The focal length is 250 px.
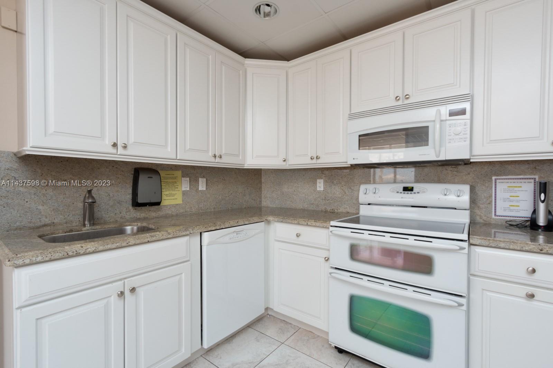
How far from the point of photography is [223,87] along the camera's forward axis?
6.81ft

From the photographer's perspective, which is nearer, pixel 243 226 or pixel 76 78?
pixel 76 78

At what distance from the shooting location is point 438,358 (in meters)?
1.35

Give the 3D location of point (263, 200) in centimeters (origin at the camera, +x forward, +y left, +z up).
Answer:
(291, 15, -20)

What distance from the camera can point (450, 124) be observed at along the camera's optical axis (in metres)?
1.55

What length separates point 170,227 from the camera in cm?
156

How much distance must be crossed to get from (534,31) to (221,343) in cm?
279

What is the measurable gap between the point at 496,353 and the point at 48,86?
2608 millimetres

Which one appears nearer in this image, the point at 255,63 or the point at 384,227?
the point at 384,227

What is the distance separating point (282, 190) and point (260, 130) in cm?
76

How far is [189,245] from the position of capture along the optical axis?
158cm

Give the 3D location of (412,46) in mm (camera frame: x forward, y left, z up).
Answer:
(1690, -926, 944)

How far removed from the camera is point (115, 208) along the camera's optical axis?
1749 millimetres

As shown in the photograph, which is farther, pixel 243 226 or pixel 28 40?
pixel 243 226

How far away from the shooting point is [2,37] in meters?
1.37

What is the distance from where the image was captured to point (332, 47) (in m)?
2.02

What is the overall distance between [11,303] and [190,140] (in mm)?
1252

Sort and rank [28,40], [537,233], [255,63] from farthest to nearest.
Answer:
[255,63], [537,233], [28,40]

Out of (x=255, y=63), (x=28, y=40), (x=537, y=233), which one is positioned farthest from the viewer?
(x=255, y=63)

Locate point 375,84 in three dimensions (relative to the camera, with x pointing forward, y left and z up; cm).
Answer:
(183, -73, 74)

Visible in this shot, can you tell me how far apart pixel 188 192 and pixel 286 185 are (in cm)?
102

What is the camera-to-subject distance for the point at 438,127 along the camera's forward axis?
1.55 meters

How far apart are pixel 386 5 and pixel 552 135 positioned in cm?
128
